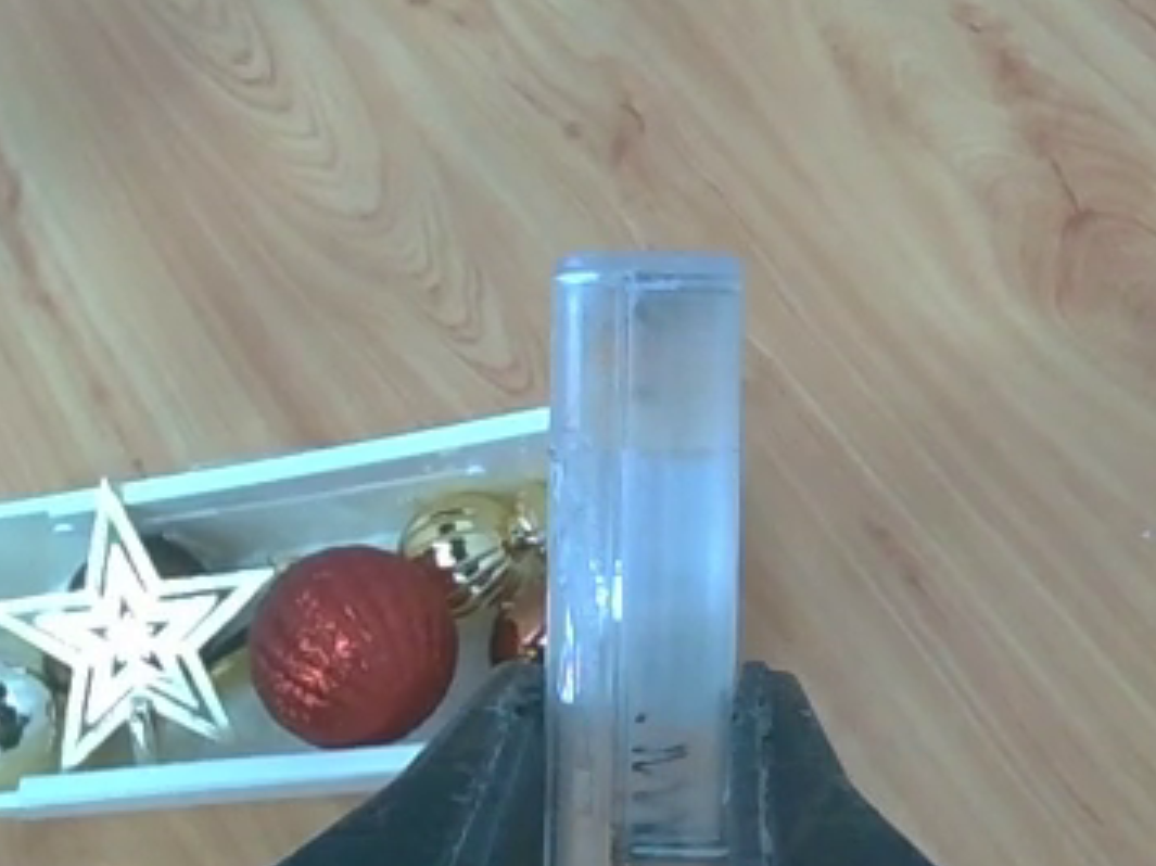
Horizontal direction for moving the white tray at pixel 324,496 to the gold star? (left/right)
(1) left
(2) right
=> (1)
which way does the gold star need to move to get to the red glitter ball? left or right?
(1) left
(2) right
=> (2)
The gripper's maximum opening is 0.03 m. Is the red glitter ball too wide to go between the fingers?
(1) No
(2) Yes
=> (2)
